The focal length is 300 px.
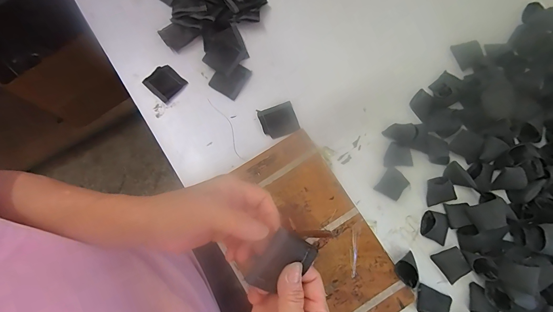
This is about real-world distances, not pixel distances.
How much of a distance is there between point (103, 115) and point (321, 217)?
1.039 meters

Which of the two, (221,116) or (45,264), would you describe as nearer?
(45,264)

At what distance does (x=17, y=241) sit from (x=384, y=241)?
39.6cm

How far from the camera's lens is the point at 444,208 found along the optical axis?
0.420m

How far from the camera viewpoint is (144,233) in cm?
25.1

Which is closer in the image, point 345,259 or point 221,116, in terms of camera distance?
point 345,259

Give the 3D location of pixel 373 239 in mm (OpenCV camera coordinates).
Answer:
(133, 114, 403)

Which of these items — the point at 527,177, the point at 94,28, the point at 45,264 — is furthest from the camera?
the point at 94,28

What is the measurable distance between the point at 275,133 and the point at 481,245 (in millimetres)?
320

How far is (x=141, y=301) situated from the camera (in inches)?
11.28

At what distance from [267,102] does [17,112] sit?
110.4 cm

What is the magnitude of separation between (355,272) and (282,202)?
134 millimetres

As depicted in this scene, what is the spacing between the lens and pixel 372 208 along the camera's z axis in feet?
1.386

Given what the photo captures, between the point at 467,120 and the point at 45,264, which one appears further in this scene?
the point at 467,120

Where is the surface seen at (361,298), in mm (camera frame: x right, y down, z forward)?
(111, 186, 386)

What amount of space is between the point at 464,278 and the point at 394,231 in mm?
110

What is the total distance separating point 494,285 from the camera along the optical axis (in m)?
0.379

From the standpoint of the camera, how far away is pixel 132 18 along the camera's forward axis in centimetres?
50.2

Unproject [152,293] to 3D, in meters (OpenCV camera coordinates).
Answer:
(-0.129, 0.142, 0.306)

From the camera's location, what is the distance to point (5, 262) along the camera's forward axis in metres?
0.201

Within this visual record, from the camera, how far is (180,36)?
0.468 metres

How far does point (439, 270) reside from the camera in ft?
1.334

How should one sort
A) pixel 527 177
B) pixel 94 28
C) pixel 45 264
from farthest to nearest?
pixel 94 28 → pixel 527 177 → pixel 45 264
